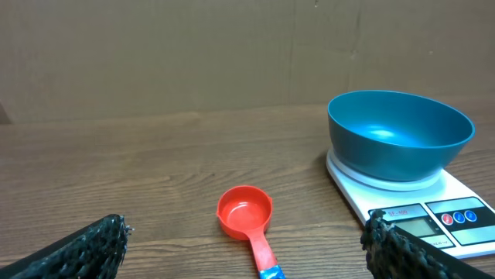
**Suppose the image is cut down the middle and the two halves trade places. Would the teal bowl @ column 401, row 134 then sit in the left-hand half?**
yes

**The teal bowl @ column 401, row 134 would fall on which page of a book spread, right or left, if the image is printed mirrored?**
left

